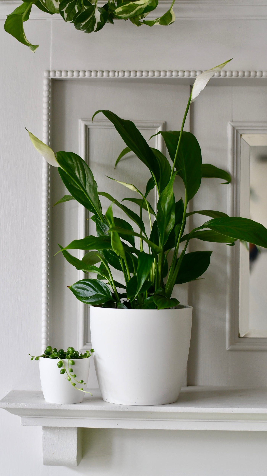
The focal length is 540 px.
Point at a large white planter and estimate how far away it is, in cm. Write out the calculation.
Location: (140, 353)
Edge pixels: (118, 402), (162, 309)
Size in the image = √((162 − 118)² + (402 − 309)²) = 103 px
Real size ≈ 16.4 cm
Depth = focal length × real size ÷ size in the image = 540 × 16.4 ÷ 103 = 86.0 cm
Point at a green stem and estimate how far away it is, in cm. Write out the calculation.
Location: (176, 248)
Edge pixels: (167, 295), (186, 191)
Size in the image = √((186 − 167)² + (295 − 191)²) = 106 px
Real size ≈ 17.4 cm
Depth = focal length × real size ÷ size in the image = 540 × 17.4 ÷ 106 = 88.6 cm
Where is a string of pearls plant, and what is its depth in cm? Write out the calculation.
Location: (70, 362)
Edge pixels: (46, 348), (91, 393)
Size in the image = √((91 − 46)² + (393 − 348)²) = 64 px
Real size ≈ 10.4 cm
Depth = focal length × real size ÷ size in the image = 540 × 10.4 ÷ 64 = 87.8 cm
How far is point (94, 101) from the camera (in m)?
1.03
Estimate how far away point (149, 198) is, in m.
1.02
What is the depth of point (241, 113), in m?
1.03
